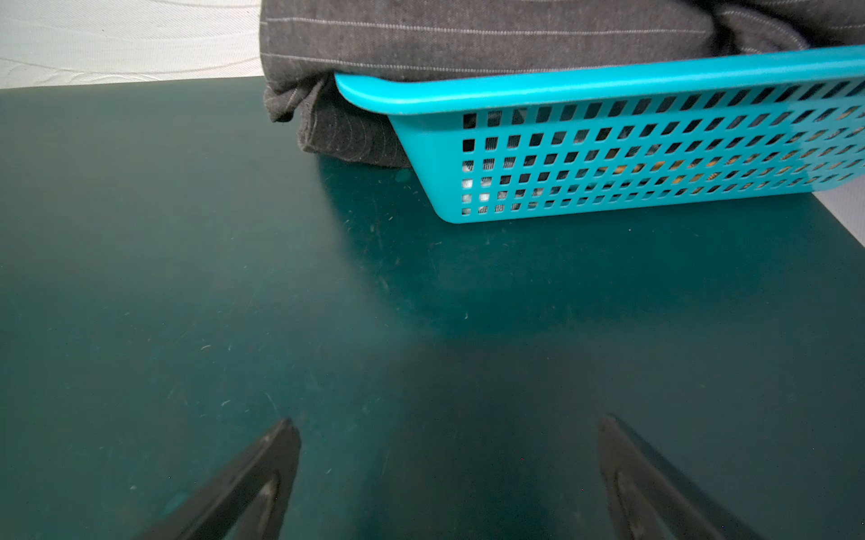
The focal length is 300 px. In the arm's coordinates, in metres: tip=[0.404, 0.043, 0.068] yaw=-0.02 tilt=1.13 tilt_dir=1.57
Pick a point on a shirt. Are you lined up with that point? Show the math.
Shirt: at (467, 37)
Spot straight below the gripper: (438, 461)
Offset right in the picture ~ 0.017 m
Offset up in the picture ~ 0.128 m
Picture right, in the arm's axes = (cos(yaw), sin(yaw)) = (cos(-0.02), sin(-0.02)) = (1.000, -0.020)
Picture up, in the arm's axes = (-sin(yaw), cos(yaw)) = (0.020, 1.000)
Move = offset right * picture right + offset up * picture up = 0.017 * (1.000, -0.020) + 0.128 * (0.020, 1.000) = (0.020, 0.128) m
Target = tip + move = (0.404, 0.043) + (0.020, 0.128) = (0.424, 0.171) m
Length of the move = sqrt(0.020**2 + 0.128**2) = 0.130 m
Lined up (within 0.02 m)? 0.130 >= 0.02, so no
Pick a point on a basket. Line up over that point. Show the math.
Basket: at (656, 153)
Spot straight below the gripper: (438, 461)
Offset right in the picture ~ 0.122 m
Offset up in the picture ~ 0.126 m
Picture right, in the arm's axes = (cos(yaw), sin(yaw)) = (cos(-0.02), sin(-0.02)) = (1.000, -0.020)
Picture up, in the arm's axes = (-sin(yaw), cos(yaw)) = (0.020, 1.000)
Move = offset right * picture right + offset up * picture up = 0.122 * (1.000, -0.020) + 0.126 * (0.020, 1.000) = (0.125, 0.124) m
Target = tip + move = (0.404, 0.043) + (0.125, 0.124) = (0.529, 0.167) m
Length of the move = sqrt(0.125**2 + 0.124**2) = 0.176 m
Already lined up (within 0.02 m)? 0.176 >= 0.02, so no
